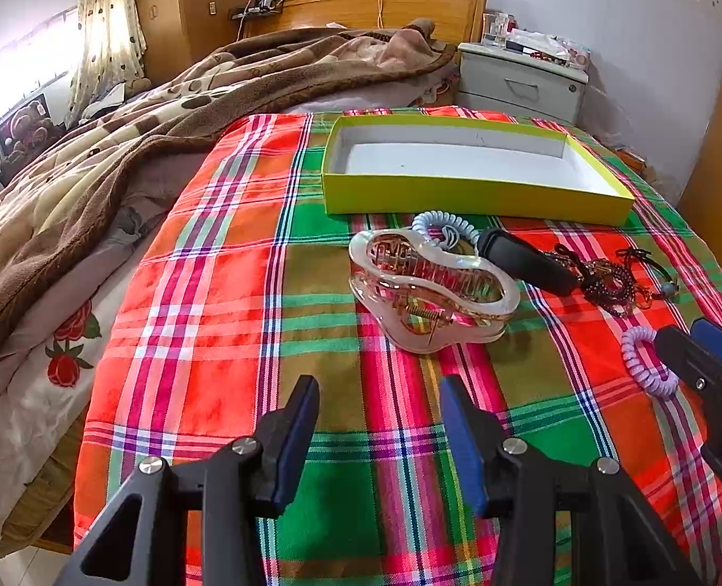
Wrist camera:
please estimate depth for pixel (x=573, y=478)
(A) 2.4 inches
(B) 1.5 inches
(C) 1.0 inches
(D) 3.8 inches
A
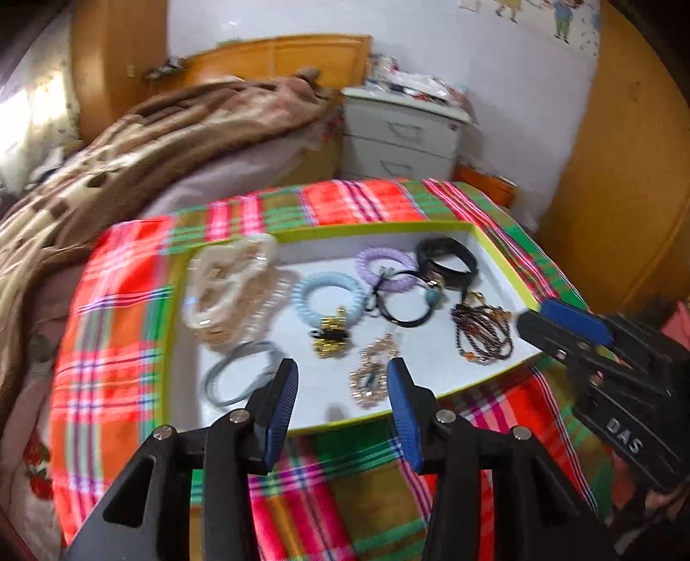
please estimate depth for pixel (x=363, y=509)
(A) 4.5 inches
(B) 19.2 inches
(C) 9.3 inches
A
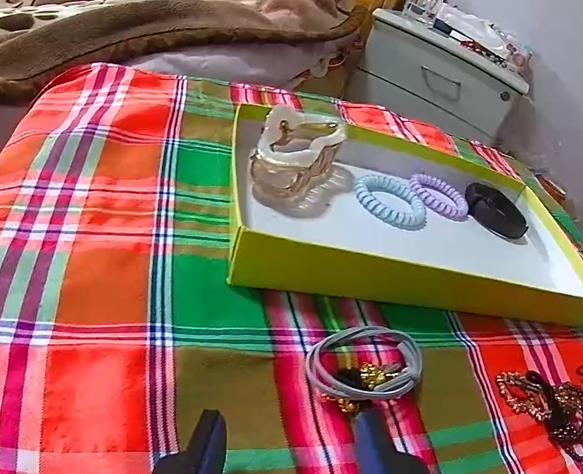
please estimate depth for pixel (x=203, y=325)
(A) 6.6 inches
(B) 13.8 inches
A
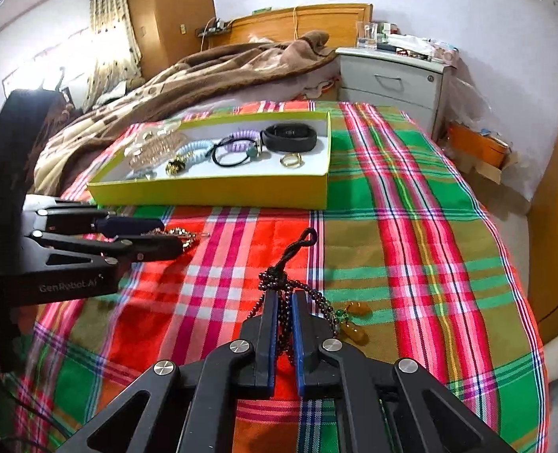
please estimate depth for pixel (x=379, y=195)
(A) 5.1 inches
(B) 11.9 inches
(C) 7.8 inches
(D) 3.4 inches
C
